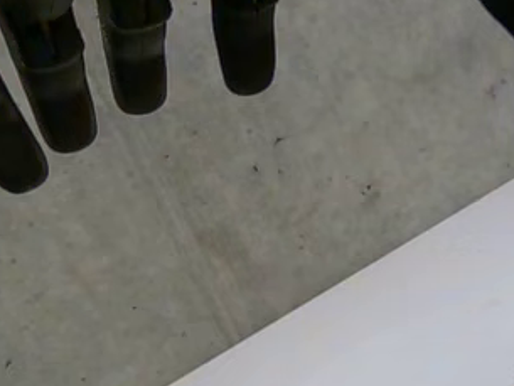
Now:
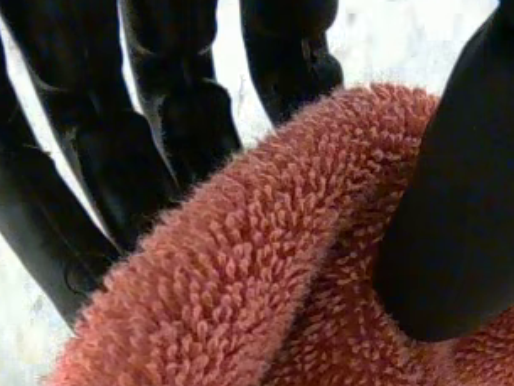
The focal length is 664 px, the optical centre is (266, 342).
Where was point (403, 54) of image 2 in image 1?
out of view
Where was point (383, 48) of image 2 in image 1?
out of view
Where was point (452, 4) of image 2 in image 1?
out of view
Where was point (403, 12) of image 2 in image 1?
out of view
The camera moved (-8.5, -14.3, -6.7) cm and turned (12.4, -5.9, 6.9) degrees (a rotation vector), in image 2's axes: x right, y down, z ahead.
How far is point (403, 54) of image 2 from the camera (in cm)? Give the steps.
Same point in image 1: out of view, so can't triangulate
Estimated depth ≈ 82.3 cm
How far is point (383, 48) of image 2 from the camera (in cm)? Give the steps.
Same point in image 1: out of view, so can't triangulate
Estimated depth ≈ 81.6 cm
